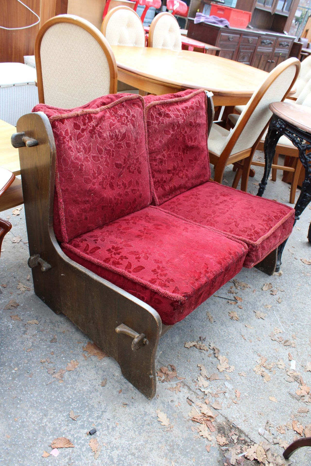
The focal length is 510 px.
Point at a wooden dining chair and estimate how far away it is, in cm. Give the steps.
Location: (250, 125)
Opposite edges: (215, 180), (293, 58)
Size in pixels = √((293 − 215)² + (180 − 58)²) = 145 px
True size ≈ 73.5 cm
Depth = focal length × true size / size in pixels = 510 × 73.5 / 145 = 258.5 cm
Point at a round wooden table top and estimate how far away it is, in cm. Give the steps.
Location: (188, 72)
Opposite edges: (115, 59), (258, 85)
Size in pixels = √((258 − 115)² + (85 − 59)²) = 145 px
True size ≈ 79.8 cm
Depth = focal length × true size / size in pixels = 510 × 79.8 / 145 = 280.7 cm
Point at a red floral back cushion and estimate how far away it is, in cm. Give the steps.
Location: (98, 162)
Opposite edges: (84, 232), (111, 95)
Size in pixels = √((111 − 84)² + (232 − 95)²) = 140 px
True size ≈ 50.8 cm
Depth = focal length × true size / size in pixels = 510 × 50.8 / 140 = 185.1 cm
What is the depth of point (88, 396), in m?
1.769
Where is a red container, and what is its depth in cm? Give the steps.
Location: (231, 15)
Opposite edges: (211, 8), (249, 21)
Size in pixels = √((249 − 211)² + (21 − 8)²) = 40 px
True size ≈ 38.9 cm
Depth = focal length × true size / size in pixels = 510 × 38.9 / 40 = 496.0 cm
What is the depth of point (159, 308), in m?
1.694
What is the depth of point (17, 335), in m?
1.911
